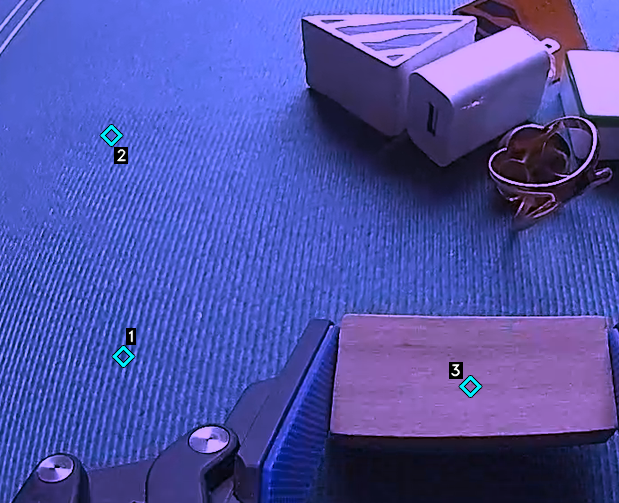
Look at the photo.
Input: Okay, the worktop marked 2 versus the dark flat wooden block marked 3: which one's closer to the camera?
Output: The dark flat wooden block.
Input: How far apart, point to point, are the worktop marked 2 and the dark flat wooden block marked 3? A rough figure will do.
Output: 15 cm.
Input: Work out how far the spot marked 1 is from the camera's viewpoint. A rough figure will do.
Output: 14 cm.
